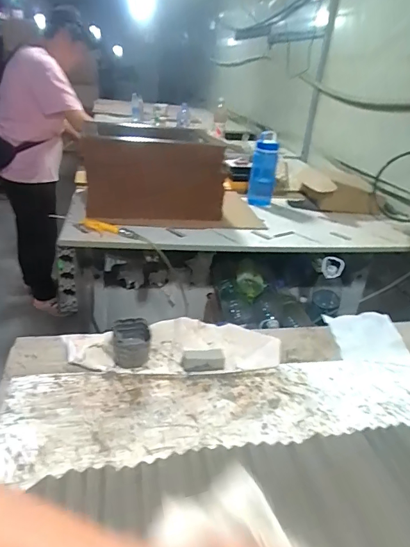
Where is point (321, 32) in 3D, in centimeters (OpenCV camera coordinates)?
(55.2, -114.2, 191.6)

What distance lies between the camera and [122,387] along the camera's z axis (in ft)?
2.15

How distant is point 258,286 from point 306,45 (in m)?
1.28

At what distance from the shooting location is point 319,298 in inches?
66.11

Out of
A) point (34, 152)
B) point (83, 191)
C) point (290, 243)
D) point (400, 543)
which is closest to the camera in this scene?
point (400, 543)

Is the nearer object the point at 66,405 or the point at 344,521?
the point at 344,521

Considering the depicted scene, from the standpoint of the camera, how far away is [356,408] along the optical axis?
661mm

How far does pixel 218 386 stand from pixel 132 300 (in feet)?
3.91

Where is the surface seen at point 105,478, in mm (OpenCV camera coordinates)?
(-111, 229, 450)

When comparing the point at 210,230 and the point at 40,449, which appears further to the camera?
the point at 210,230

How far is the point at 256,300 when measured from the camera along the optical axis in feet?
5.37

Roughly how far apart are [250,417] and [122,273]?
1193 mm

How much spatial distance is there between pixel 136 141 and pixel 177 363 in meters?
1.04

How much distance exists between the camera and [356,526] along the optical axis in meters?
0.43

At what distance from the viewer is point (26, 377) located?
0.66m

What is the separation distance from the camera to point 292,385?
2.288ft

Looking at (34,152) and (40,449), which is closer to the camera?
(40,449)

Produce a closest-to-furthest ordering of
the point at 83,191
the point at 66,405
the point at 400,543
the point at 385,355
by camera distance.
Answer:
the point at 400,543 → the point at 66,405 → the point at 385,355 → the point at 83,191

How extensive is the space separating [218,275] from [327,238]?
0.50 metres

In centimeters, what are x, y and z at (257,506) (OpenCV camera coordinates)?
(5.3, 23.3, 40.3)

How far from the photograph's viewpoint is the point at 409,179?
60.54 inches

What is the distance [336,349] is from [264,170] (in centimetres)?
110.6

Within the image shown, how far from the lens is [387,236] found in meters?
1.45
